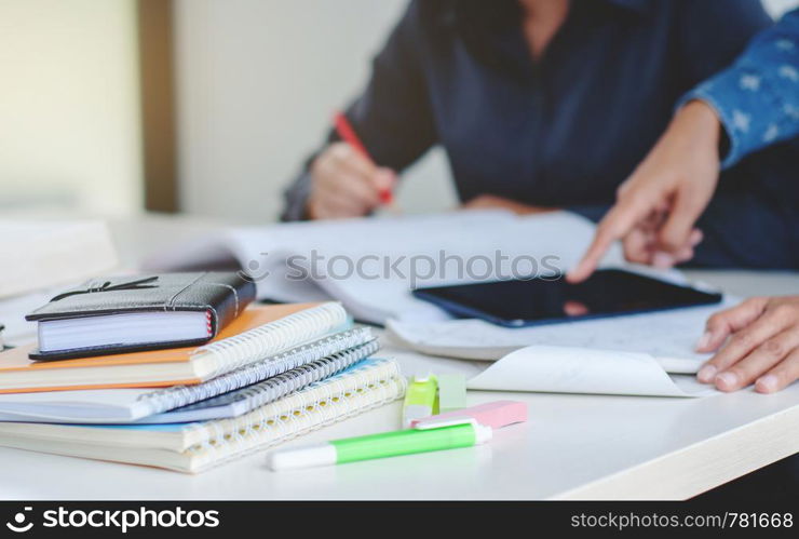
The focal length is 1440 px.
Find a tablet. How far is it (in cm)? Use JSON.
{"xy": [564, 297], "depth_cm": 113.9}
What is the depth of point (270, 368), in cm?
83.4
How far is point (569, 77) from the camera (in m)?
1.63
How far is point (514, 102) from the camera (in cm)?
169.3
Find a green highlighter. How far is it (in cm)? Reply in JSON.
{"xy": [382, 445], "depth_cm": 80.5}
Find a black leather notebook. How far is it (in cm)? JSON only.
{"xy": [139, 313], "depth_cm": 82.2}
